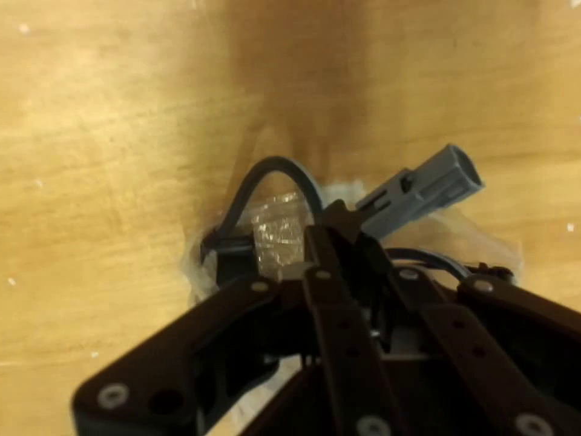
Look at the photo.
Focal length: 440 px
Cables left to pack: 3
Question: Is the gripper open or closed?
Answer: Looks mostly closed

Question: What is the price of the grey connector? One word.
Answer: Unknown

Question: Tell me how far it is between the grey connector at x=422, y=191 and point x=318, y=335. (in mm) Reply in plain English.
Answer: About 78 millimeters, straight-line.

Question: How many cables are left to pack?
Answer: 3 cables

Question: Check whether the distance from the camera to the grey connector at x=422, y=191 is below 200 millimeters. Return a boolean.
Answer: True

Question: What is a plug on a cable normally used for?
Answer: It is normally used to join a cable to another part so power or signals can pass through.

